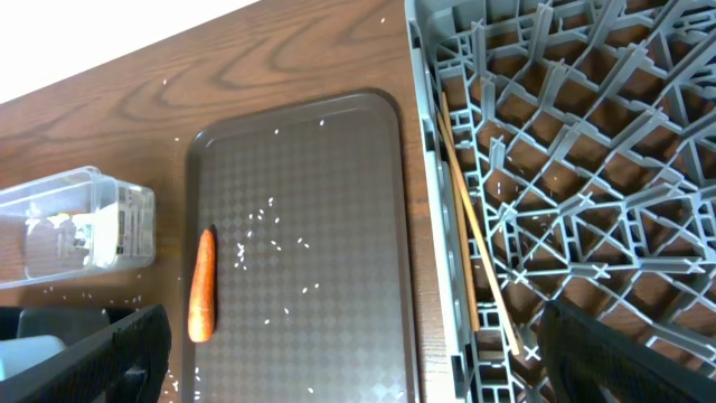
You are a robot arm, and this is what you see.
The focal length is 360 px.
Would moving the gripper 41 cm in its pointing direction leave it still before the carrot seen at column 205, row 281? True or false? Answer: false
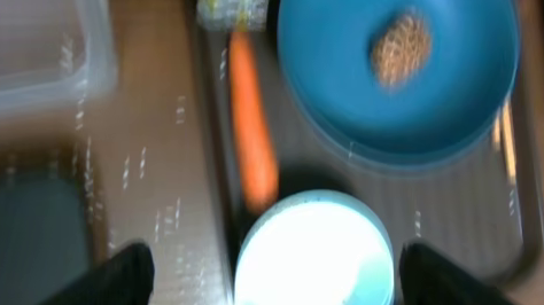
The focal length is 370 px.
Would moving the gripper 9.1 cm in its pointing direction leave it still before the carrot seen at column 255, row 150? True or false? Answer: true
